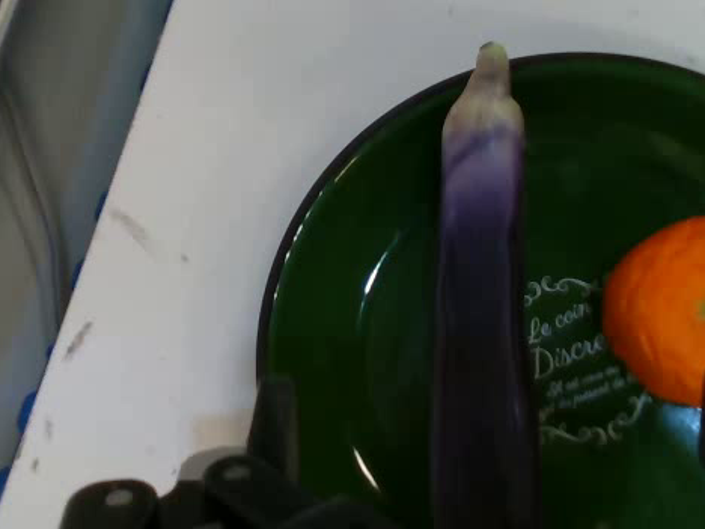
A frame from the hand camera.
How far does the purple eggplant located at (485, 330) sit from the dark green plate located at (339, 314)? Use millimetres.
68 millimetres.

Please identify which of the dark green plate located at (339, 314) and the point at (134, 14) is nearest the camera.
The dark green plate located at (339, 314).

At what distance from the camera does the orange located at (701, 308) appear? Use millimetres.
299 millimetres.

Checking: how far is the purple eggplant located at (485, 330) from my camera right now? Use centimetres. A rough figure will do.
32 centimetres.

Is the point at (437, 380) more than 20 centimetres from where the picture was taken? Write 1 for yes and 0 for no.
1

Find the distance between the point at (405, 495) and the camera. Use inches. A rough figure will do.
14 inches.

